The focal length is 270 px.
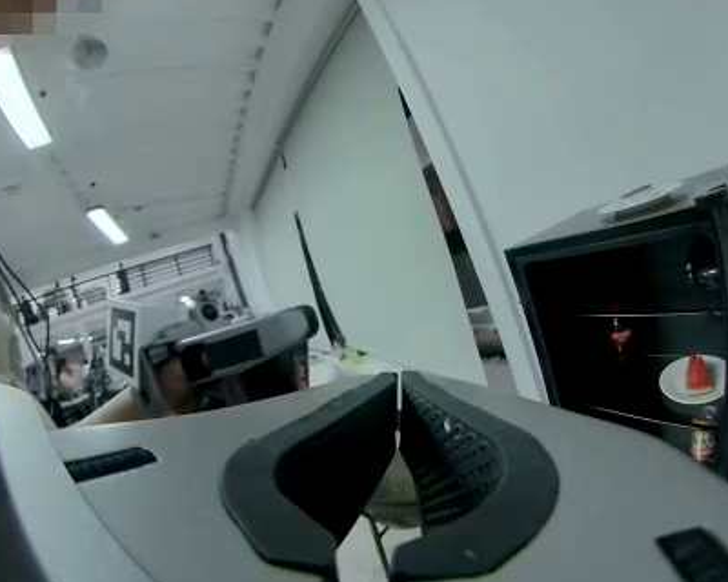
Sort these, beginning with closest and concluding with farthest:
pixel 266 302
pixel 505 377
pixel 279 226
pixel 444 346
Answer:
pixel 505 377, pixel 444 346, pixel 279 226, pixel 266 302

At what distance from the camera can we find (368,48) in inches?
45.70

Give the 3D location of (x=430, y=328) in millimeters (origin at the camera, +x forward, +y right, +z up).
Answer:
(1479, 358, -208)

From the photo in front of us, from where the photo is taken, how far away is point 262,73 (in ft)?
5.869

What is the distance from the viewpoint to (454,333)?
1.339 m

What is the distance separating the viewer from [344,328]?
93.81 inches

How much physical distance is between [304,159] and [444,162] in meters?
1.588

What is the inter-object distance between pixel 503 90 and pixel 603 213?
1.906 feet

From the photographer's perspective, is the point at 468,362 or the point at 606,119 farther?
the point at 468,362

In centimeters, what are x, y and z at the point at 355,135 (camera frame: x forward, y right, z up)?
(147.9, -6.6, 92.1)

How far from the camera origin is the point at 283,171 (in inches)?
101.51

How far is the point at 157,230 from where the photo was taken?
3619 millimetres

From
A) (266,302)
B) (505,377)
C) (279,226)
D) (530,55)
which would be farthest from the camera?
(266,302)

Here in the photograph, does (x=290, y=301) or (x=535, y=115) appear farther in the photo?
(x=290, y=301)

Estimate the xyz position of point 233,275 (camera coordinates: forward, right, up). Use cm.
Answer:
(496.3, -241.9, 23.8)

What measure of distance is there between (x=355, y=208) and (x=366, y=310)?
0.722 meters

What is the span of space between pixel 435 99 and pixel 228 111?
7.659 feet

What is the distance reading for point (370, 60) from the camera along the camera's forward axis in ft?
3.887

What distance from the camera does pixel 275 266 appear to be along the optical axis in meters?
3.506

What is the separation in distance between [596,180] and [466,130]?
1.520 feet

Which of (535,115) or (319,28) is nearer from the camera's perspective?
(535,115)

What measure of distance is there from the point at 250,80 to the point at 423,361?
8.671 feet

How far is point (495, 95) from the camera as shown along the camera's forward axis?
2.181 ft
